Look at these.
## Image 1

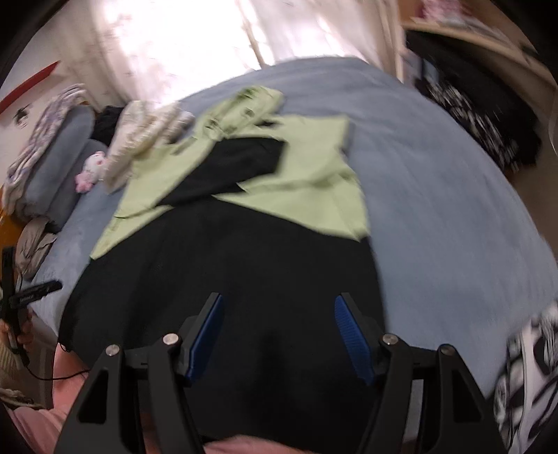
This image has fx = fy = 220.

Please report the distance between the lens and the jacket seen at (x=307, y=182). Approx. 0.282 m.
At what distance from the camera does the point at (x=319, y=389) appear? Approx. 0.136 m.
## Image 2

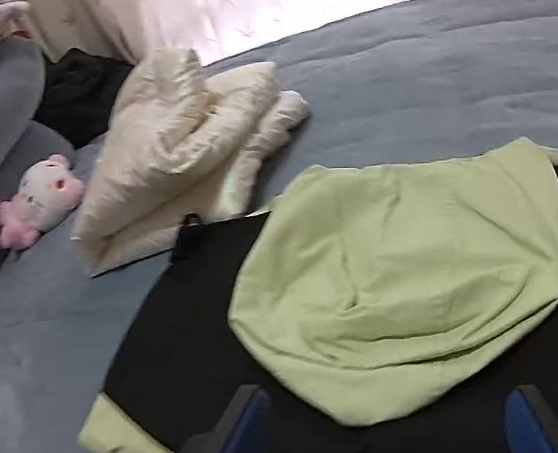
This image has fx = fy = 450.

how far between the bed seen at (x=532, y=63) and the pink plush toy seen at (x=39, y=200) Approx. 0.923 m.
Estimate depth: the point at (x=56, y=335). Approx. 0.531 m.
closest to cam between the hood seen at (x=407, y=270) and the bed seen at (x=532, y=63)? The hood.
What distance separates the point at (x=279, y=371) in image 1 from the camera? Approx. 0.154 m.
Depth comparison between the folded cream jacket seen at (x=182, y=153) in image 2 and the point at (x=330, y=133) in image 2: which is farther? The point at (x=330, y=133) in image 2.
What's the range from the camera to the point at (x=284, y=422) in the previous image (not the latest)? Approx. 0.123 m.
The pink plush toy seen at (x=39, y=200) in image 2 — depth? Approx. 0.833 m.
